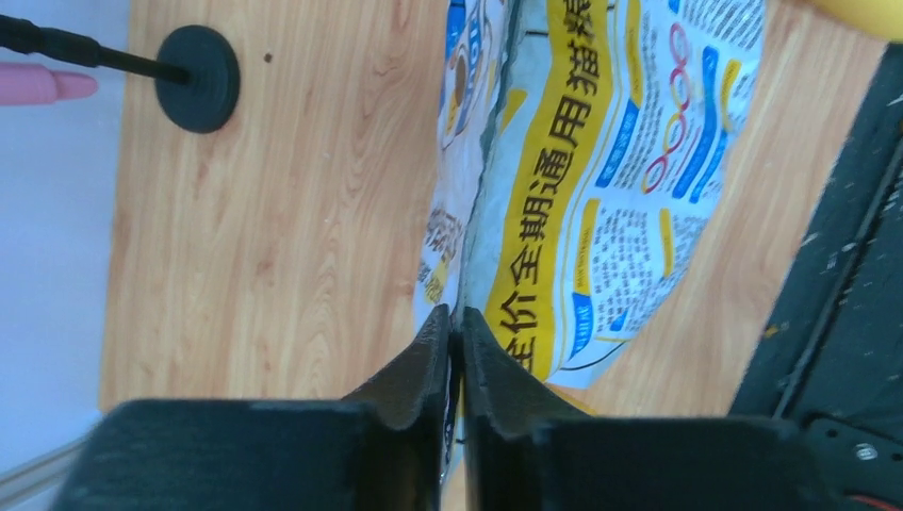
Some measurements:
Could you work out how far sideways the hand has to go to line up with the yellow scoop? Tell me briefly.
Roughly 27.0 cm to the right for the yellow scoop.
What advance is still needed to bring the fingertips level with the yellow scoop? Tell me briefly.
22.4 cm in the pointing direction.
